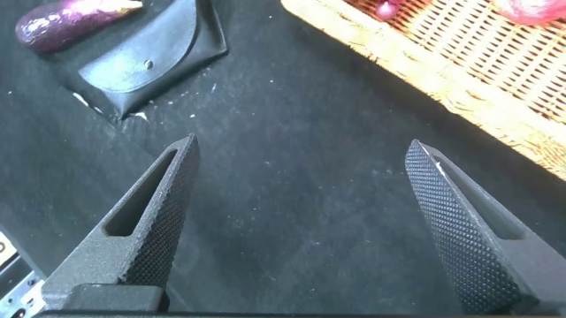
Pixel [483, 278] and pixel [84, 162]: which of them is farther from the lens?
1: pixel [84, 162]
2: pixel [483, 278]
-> 1
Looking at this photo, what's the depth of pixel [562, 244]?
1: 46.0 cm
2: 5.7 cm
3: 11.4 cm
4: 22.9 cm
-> 4
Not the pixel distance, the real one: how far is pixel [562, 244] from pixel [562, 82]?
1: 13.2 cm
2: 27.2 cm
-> 1
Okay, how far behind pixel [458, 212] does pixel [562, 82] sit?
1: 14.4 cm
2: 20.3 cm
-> 1
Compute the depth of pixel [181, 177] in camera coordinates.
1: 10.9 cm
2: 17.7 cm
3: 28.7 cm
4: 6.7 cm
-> 1
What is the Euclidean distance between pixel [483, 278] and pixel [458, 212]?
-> 2.0 cm
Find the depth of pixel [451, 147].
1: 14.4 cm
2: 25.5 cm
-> 2
